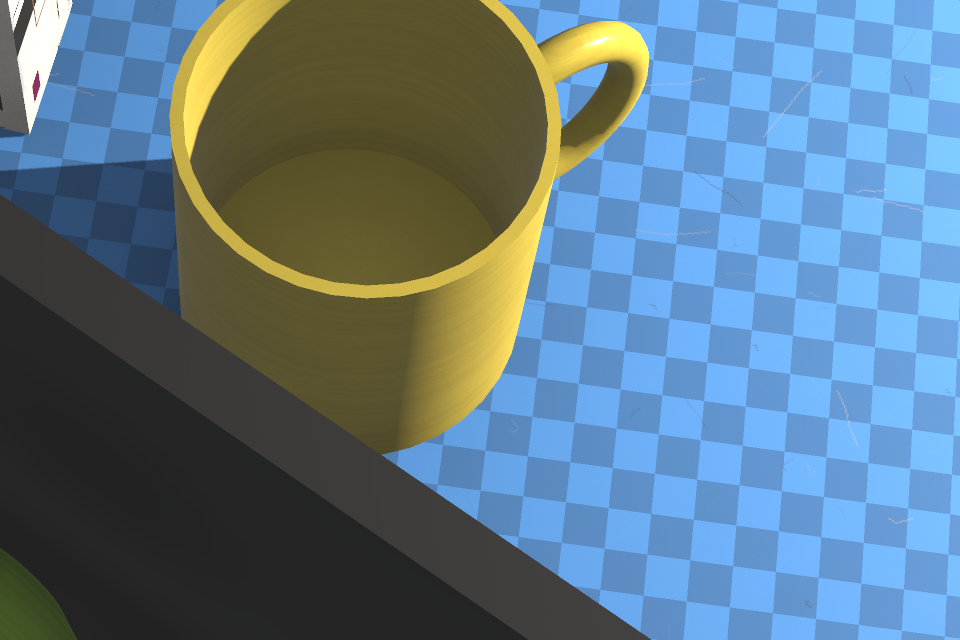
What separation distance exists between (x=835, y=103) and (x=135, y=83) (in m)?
0.184

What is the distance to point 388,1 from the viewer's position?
0.606m

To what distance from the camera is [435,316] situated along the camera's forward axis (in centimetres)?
57.5

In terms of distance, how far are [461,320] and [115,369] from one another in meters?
0.127

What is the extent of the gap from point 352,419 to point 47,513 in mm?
77

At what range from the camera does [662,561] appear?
2.103ft

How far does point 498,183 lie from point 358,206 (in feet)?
0.137

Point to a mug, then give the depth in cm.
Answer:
(377, 193), 67.0 cm

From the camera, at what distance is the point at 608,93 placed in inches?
25.09

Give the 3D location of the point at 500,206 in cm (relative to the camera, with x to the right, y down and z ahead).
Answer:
(0.5, -2.8, 65.3)

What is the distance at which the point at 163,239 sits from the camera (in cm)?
66.5

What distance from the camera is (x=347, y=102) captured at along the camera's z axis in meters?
0.651

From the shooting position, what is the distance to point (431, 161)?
2.197 feet

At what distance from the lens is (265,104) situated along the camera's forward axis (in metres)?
0.637

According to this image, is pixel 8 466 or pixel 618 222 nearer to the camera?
pixel 8 466

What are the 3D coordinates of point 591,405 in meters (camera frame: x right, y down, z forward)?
(0.028, 0.021, 0.656)

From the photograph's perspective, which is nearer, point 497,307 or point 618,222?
point 497,307

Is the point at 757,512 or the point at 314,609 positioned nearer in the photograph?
the point at 314,609
